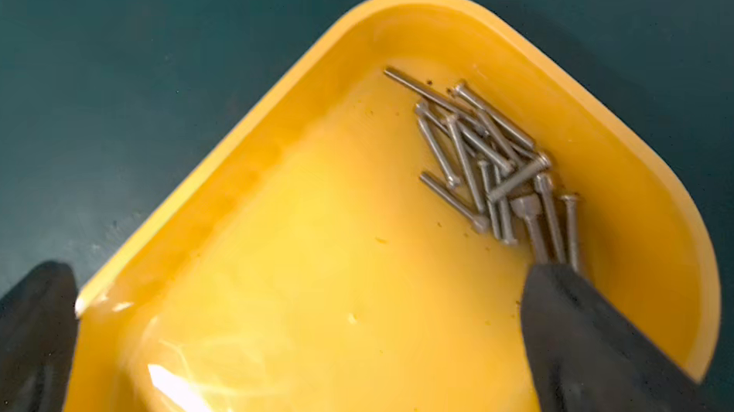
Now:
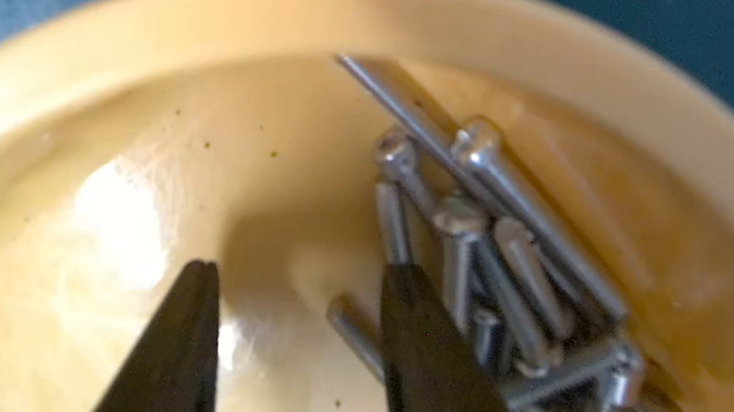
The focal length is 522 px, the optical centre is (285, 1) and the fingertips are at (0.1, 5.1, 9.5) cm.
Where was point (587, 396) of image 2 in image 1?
[532, 186]
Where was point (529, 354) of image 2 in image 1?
[501, 172]
